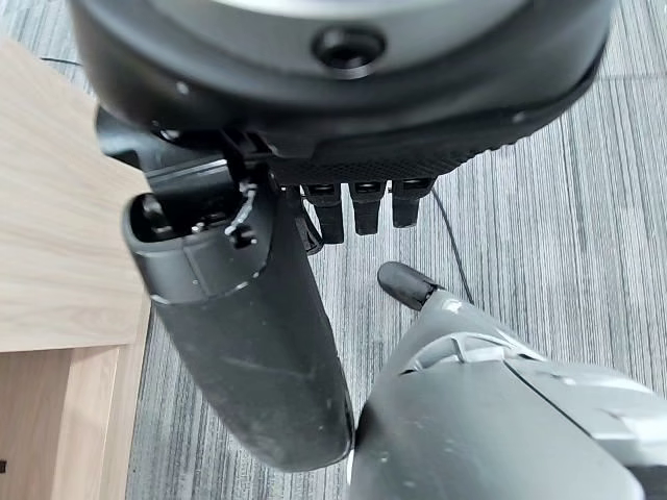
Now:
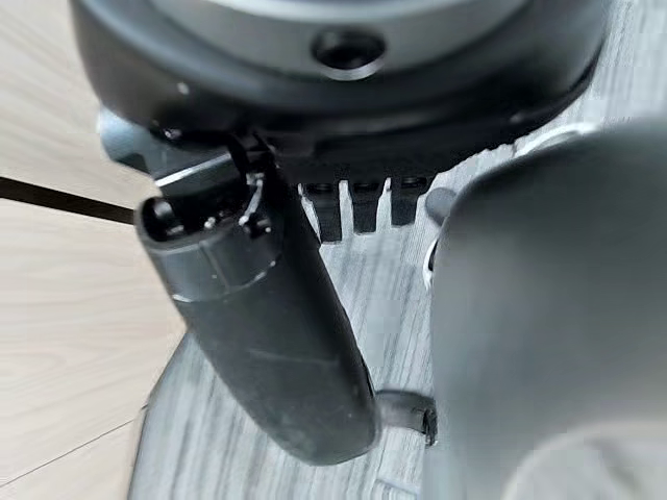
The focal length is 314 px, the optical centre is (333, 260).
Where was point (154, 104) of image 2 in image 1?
on the gripper
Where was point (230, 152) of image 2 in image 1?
on the gripper
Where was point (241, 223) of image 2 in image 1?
moved
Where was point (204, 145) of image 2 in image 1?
on the gripper
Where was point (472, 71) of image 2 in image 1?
on the gripper
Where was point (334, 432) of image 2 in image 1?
on the gripper
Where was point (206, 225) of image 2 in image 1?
moved
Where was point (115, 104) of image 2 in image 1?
on the gripper
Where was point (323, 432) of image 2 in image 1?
on the gripper
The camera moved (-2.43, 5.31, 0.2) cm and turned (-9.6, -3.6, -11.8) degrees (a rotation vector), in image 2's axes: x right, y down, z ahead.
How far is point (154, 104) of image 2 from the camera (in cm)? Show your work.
In image 1: it moves with the camera, so can't triangulate
Depth ≈ 4.5 cm
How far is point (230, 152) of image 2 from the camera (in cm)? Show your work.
In image 1: it moves with the camera, so can't triangulate
Depth ≈ 4.7 cm
